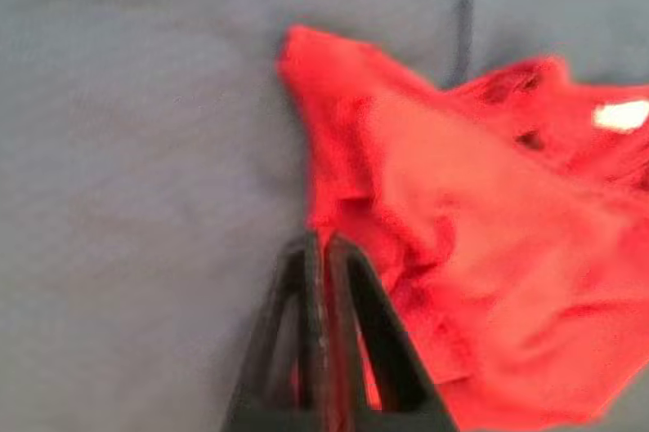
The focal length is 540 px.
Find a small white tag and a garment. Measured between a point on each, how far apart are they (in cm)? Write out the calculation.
Small white tag: at (620, 118), depth ≈ 34.3 cm
Garment: at (566, 232), depth ≈ 29.5 cm
Gap in the image plane ≈ 10.0 cm
Depth gap = 34.3 - 29.5 = 4.8 cm
Straight-line distance = √(gap in the image plane² + depth gap²) = √(10.0² + 4.8²) = 11.1 cm
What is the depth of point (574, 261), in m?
0.303
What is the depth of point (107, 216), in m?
0.246
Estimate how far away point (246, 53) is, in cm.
26.8
